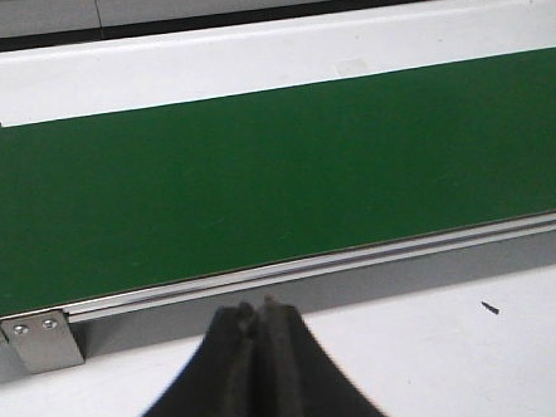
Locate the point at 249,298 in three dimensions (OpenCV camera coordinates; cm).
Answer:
(-2.0, 6.2, 42.6)

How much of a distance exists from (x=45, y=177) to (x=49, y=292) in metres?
0.087

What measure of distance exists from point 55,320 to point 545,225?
30.5 centimetres

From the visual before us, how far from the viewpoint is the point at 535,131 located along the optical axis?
0.438 metres

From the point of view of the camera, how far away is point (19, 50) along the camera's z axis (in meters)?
0.573

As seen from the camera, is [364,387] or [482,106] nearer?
[364,387]

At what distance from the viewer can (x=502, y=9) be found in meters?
0.649

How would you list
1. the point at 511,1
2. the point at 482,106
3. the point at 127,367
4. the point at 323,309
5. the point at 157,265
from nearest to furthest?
1. the point at 157,265
2. the point at 127,367
3. the point at 323,309
4. the point at 482,106
5. the point at 511,1

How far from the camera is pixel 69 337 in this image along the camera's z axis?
1.178 feet

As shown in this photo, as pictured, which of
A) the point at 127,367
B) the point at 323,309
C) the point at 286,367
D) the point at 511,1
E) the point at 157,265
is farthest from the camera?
the point at 511,1

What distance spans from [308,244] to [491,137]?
15.9 centimetres

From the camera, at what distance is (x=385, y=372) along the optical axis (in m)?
0.399

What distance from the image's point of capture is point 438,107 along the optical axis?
17.73 inches

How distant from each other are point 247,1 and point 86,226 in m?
0.329

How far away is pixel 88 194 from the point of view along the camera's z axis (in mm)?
388

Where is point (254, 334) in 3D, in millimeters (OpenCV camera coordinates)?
(-4, 23, 111)

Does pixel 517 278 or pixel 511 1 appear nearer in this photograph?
pixel 517 278

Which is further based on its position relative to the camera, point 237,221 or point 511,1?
point 511,1

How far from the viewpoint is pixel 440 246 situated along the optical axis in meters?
0.389

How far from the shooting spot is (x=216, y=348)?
0.102 metres

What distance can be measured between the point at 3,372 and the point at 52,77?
0.281m

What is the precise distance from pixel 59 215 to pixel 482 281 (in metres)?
0.291

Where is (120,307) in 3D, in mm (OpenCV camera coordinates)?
(-91, 57, 353)
